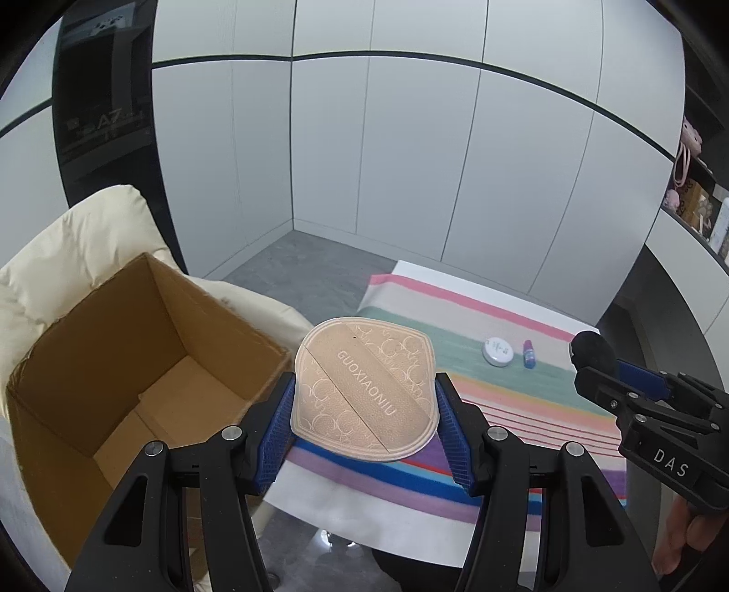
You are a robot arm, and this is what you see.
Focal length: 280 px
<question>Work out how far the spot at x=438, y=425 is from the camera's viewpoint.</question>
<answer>It's 9.8 cm away.</answer>
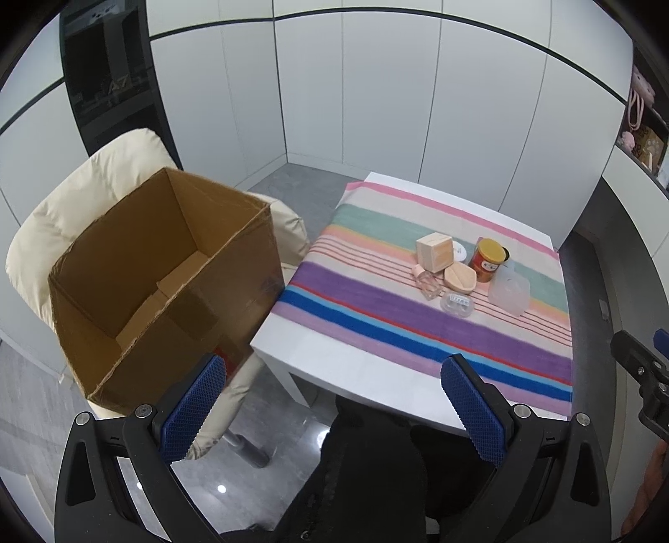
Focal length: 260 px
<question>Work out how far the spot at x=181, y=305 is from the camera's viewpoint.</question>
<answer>It's 21.5 cm away.</answer>
